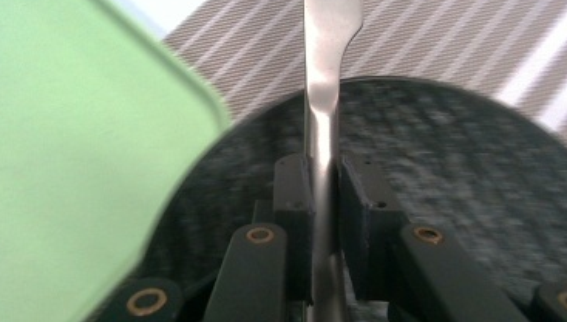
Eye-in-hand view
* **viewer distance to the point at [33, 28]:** 187 millimeters.
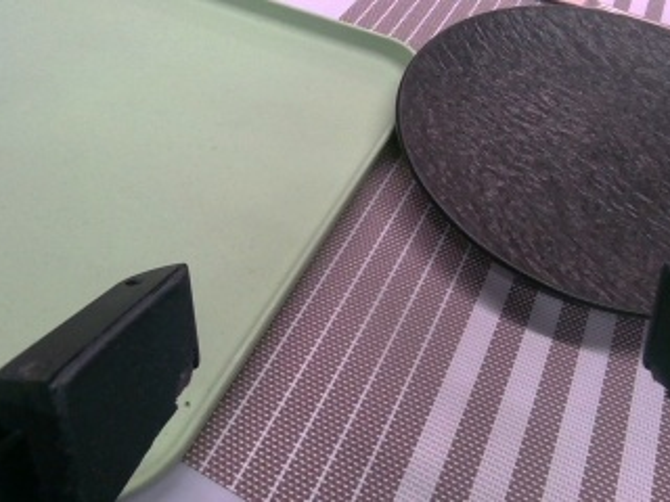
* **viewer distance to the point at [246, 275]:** 202 millimeters.
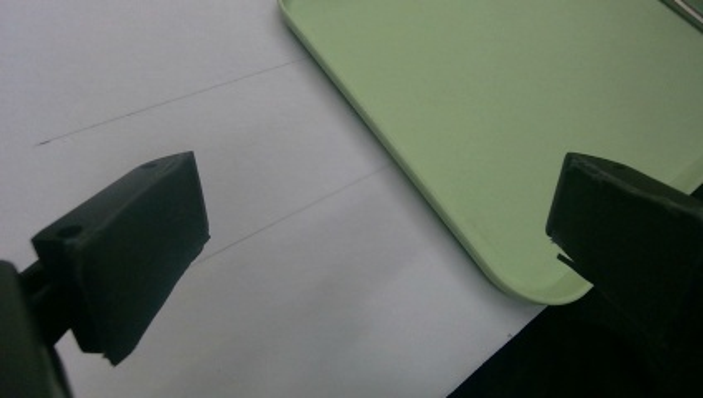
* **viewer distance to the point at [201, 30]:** 231 millimeters.
